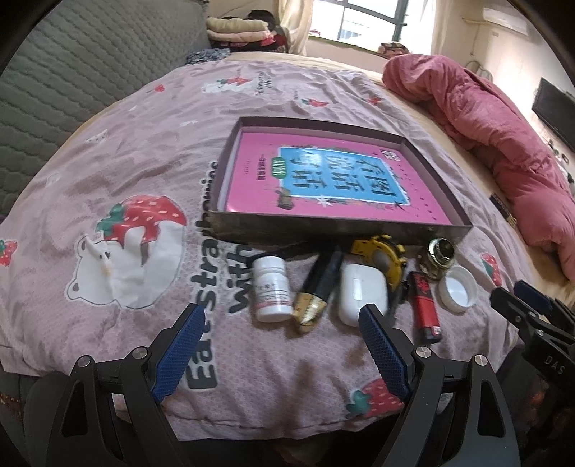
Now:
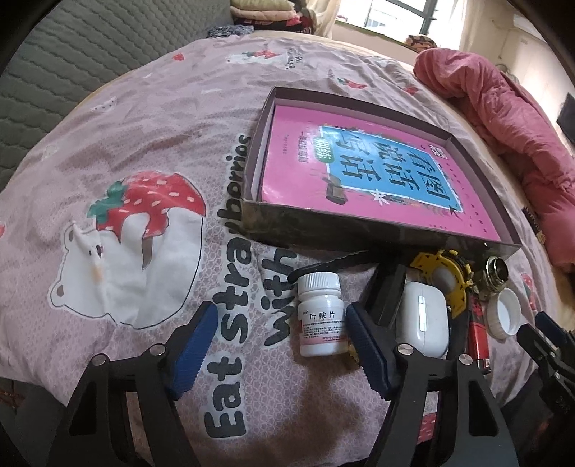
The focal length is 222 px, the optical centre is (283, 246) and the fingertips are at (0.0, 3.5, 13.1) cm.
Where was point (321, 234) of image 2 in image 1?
[272, 232]
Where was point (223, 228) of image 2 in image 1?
[199, 233]
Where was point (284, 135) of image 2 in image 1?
[246, 159]
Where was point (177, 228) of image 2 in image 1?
[165, 234]
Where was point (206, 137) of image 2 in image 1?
[186, 165]
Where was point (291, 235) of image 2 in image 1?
[248, 235]
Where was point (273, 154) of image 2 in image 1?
[237, 175]
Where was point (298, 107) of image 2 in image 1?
[261, 132]
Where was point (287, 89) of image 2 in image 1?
[252, 118]
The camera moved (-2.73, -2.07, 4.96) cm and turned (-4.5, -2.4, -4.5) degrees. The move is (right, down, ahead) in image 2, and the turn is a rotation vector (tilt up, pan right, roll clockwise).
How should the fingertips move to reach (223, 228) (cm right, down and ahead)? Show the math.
In image 1: (199, 233)
Lens distortion: too large to triangulate
Depth by eye ≈ 14.1 cm
Right of the camera = (x - centre x) × depth / focal length = (223 - 283) × 14.1 / 222 = -3.8 cm
Down from the camera = (y - centre y) × depth / focal length = (228 - 246) × 14.1 / 222 = -1.1 cm
Offset = (right, down, depth) - fingertips = (-3.8, -1.1, 14.1) - (0.0, 3.5, 13.1) = (-3.8, -4.6, 1.0) cm
Would closing now pinch that exact spot? no
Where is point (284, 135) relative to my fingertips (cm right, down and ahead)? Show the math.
In image 1: (246, 159)
Lens distortion: too large to triangulate
Depth by eye ≈ 21.7 cm
Right of the camera ≈ 0.1 cm
Down from the camera ≈ -11.9 cm
Offset = (right, down, depth) - fingertips = (0.1, -11.9, 21.7) - (0.0, 3.5, 13.1) = (0.1, -15.4, 8.6) cm
Would closing now pinch that exact spot? no
